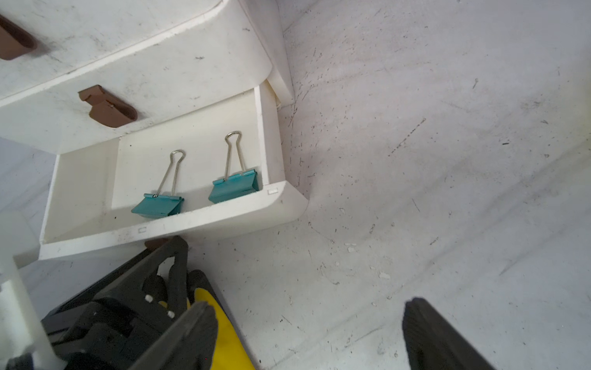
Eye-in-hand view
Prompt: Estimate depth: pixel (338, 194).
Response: 27.6 cm.

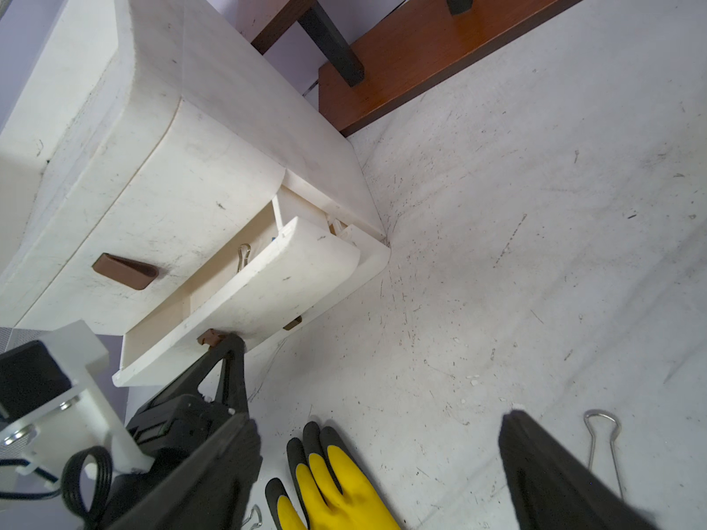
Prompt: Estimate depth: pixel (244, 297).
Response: 24.1 cm.

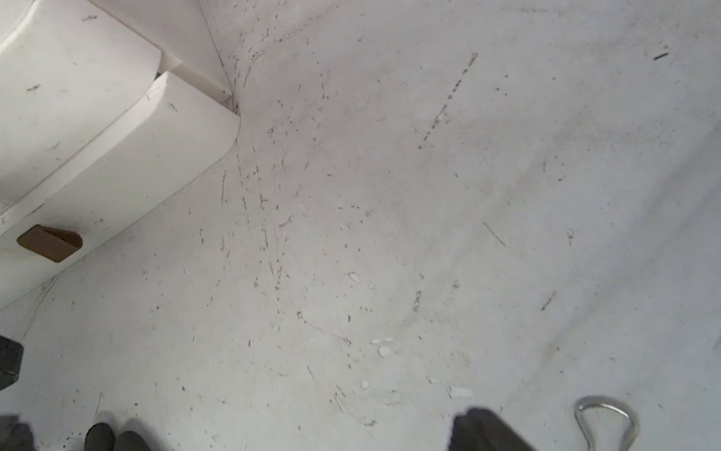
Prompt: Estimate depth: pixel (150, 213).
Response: 33.3 cm.

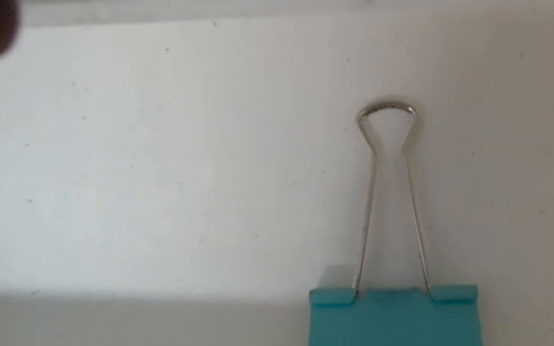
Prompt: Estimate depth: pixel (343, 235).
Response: 15.4 cm.

